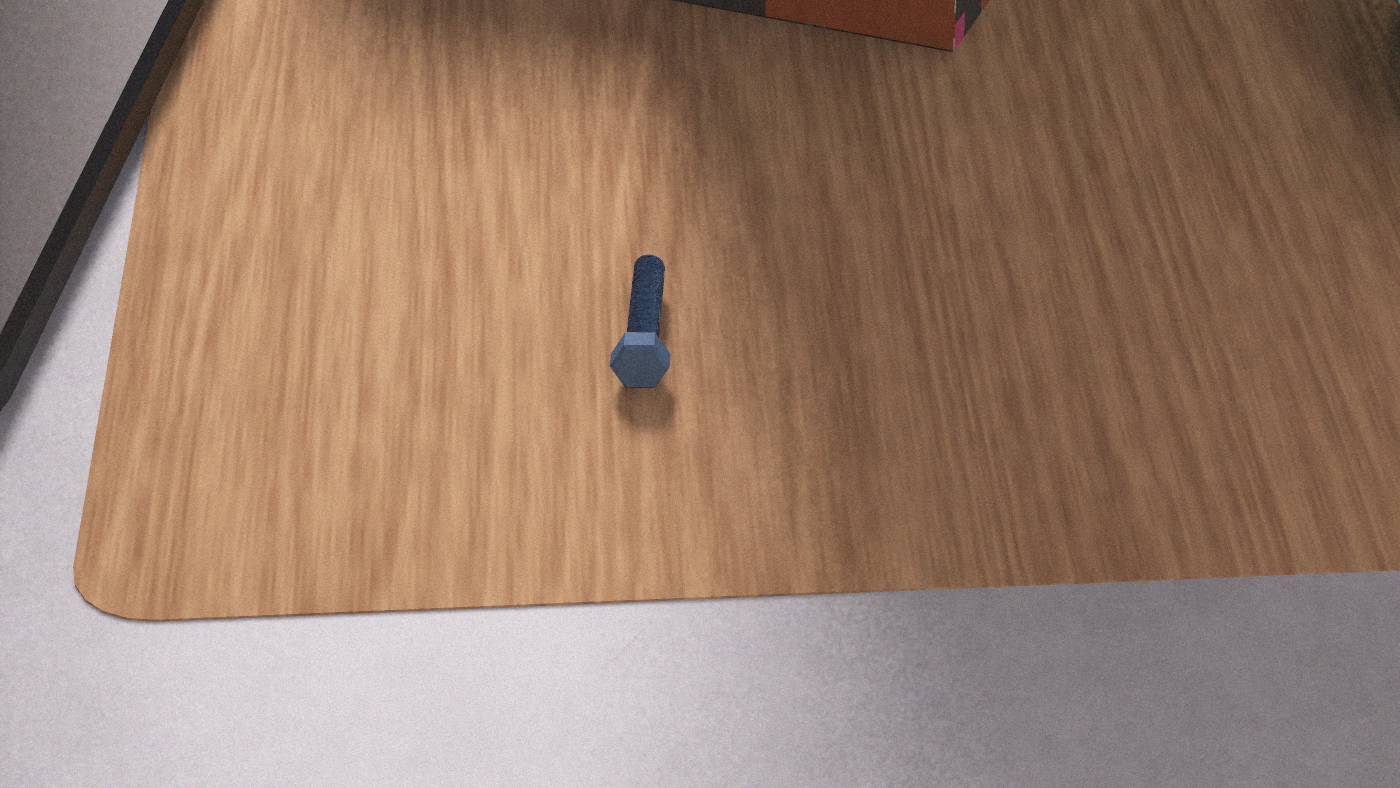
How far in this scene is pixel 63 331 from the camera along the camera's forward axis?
51.7cm

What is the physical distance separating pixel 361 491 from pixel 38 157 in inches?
3.84

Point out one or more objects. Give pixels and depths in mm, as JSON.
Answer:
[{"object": "bolt", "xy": [641, 337], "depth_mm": 499}]

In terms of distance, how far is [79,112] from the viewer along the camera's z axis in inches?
21.71

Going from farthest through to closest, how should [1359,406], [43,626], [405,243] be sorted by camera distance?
[405,243] → [1359,406] → [43,626]

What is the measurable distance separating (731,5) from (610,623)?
0.17 metres

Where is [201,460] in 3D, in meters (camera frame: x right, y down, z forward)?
(-0.073, 0.010, 0.488)

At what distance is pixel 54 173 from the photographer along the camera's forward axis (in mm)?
536

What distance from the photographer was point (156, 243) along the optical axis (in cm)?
53.7

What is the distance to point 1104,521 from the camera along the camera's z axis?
1.553 feet

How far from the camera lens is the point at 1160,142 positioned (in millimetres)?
558

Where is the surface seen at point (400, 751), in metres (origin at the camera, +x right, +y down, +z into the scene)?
(-0.039, 0.047, 0.436)

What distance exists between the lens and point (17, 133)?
54.6 cm

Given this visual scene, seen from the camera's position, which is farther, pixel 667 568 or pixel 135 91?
pixel 135 91

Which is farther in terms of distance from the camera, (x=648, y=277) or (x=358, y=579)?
(x=648, y=277)

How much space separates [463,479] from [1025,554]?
0.269 ft

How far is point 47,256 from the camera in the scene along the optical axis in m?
0.52

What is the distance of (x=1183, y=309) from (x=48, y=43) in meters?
0.20
